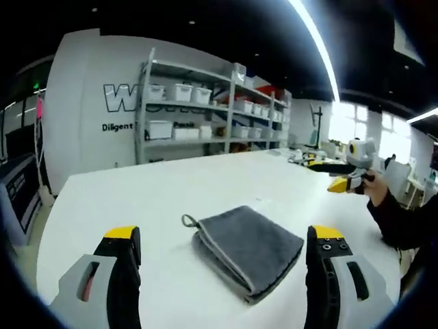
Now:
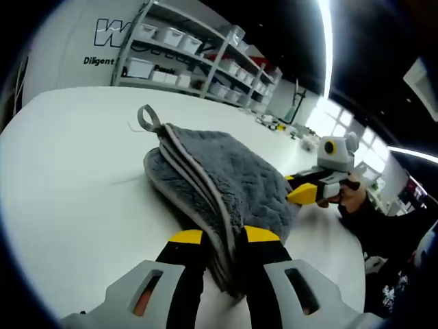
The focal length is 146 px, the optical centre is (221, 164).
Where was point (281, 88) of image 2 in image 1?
[295, 108]
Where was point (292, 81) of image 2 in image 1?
[303, 98]
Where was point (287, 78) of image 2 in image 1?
[297, 97]
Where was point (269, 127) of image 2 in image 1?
[302, 164]
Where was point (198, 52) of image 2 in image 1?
[211, 100]
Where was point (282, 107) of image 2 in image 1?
[303, 128]
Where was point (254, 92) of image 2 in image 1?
[273, 123]
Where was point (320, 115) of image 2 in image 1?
[339, 120]
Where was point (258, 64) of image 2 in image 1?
[268, 94]
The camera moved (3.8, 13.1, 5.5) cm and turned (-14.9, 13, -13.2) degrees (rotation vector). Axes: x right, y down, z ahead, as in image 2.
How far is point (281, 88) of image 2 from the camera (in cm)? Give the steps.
In image 1: (295, 108)
Lens distortion: too large to triangulate
Depth by eye ≈ 494.8 cm
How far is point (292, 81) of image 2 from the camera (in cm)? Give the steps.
In image 1: (303, 98)
Lens distortion: too large to triangulate
Depth by eye ≈ 459.7 cm
